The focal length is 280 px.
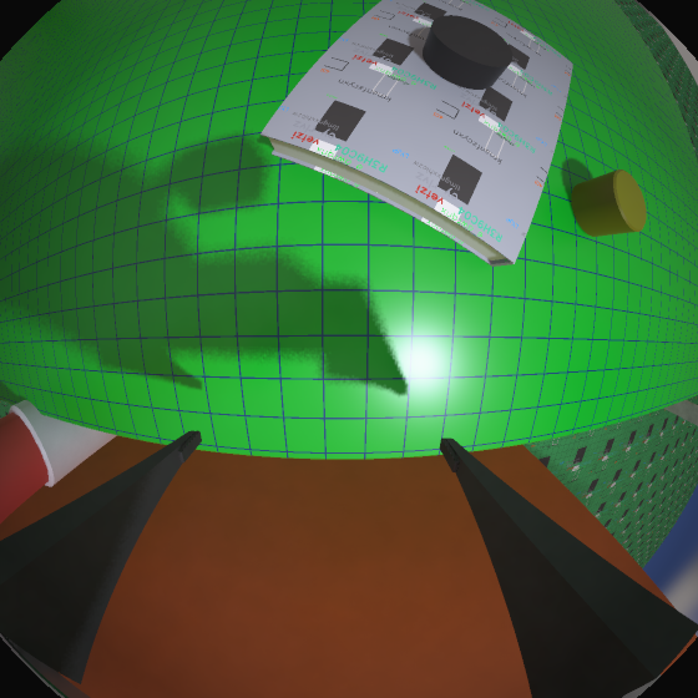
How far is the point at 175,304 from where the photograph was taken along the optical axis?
0.421ft

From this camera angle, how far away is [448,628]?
0.691 ft

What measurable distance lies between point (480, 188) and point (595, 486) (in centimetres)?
166.5

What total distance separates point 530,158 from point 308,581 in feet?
1.613

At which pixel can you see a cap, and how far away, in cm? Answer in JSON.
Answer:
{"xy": [463, 61], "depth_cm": 6.9}

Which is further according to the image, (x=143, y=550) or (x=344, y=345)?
(x=143, y=550)

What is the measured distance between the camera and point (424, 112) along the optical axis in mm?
91

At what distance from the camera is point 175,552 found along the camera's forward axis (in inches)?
12.08

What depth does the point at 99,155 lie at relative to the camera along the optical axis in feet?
0.341

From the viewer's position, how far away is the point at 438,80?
86mm

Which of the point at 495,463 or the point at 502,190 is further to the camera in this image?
the point at 495,463

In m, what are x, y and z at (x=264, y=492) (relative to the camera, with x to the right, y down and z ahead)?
(-0.168, 0.288, 0.496)

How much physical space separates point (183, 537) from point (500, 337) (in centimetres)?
52.9

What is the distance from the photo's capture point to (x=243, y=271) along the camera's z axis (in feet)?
0.414

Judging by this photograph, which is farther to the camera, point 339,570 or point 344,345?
point 339,570

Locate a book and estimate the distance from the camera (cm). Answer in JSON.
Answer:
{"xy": [431, 125], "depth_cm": 9.2}

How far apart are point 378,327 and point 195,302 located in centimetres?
9.4

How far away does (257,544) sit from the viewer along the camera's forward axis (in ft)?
1.192

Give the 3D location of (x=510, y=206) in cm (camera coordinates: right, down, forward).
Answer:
(7.2, -6.4, 10.0)

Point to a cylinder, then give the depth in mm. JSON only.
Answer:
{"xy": [608, 205], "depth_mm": 89}
